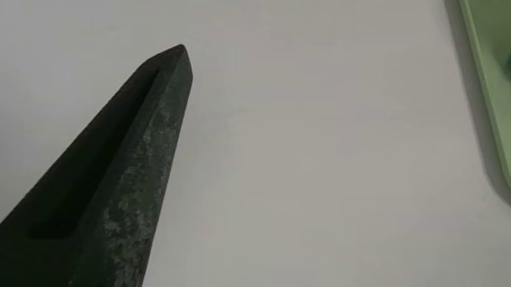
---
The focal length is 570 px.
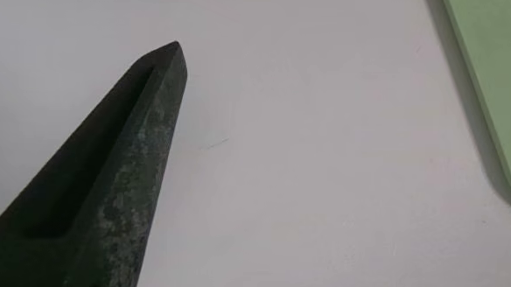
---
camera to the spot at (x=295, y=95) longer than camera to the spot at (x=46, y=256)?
yep

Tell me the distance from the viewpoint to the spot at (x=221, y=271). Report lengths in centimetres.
29.9 centimetres

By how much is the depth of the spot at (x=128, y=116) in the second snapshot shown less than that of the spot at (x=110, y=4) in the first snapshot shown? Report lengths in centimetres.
24.8 centimetres

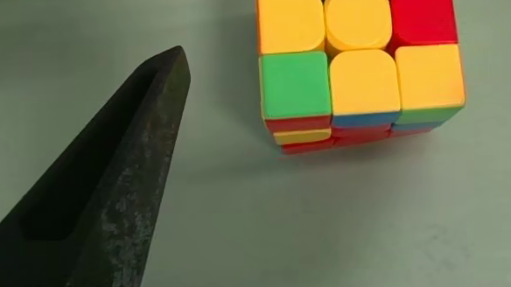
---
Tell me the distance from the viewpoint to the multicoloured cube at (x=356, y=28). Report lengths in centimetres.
15.1 centimetres

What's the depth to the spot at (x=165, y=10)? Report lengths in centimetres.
21.8 centimetres

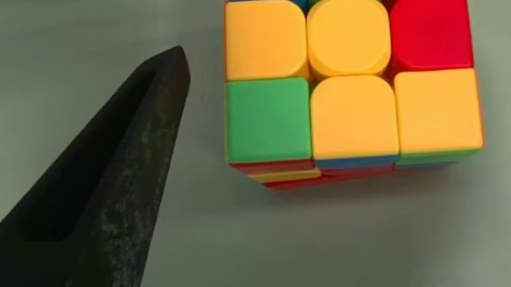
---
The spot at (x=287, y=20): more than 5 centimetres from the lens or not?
yep

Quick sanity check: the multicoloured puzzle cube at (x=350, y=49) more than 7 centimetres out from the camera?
yep

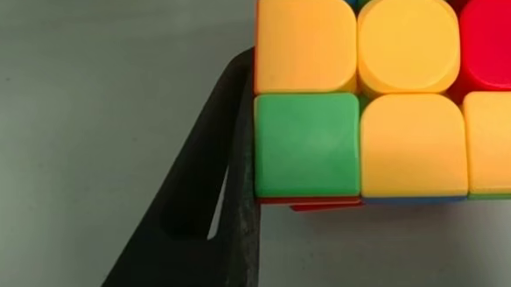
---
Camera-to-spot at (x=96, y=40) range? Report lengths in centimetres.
17.1 centimetres

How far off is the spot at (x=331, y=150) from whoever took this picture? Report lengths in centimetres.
9.9 centimetres

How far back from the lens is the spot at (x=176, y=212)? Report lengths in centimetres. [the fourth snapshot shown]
18.0 centimetres

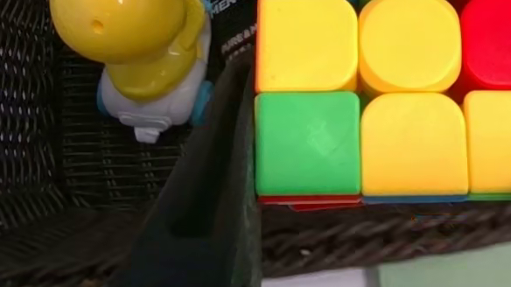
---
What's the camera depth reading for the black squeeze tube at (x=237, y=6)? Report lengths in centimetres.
29.5 centimetres

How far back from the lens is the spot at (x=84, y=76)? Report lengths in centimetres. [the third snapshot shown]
21.7 centimetres

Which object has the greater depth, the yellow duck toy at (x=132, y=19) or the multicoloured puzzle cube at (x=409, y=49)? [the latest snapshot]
the yellow duck toy

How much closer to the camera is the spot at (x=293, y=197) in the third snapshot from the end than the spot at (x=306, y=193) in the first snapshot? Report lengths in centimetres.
14.8 centimetres

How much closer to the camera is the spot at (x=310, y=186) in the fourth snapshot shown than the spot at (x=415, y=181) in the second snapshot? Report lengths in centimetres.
13.2 centimetres

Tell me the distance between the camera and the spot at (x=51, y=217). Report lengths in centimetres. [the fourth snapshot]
8.6 centimetres

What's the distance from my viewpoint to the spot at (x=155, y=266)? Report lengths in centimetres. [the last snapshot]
8.2 centimetres

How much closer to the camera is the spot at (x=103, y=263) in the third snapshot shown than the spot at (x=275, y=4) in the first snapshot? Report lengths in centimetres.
26.5 centimetres

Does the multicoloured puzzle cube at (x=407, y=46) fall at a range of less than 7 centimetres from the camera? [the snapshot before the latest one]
nope

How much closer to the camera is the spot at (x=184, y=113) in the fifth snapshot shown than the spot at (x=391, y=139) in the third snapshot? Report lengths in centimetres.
3.8 centimetres

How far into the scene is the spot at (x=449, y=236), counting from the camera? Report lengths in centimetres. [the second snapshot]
30.0 centimetres

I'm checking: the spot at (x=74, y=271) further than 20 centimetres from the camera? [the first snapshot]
nope

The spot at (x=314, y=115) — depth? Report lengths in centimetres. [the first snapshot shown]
33.3 centimetres

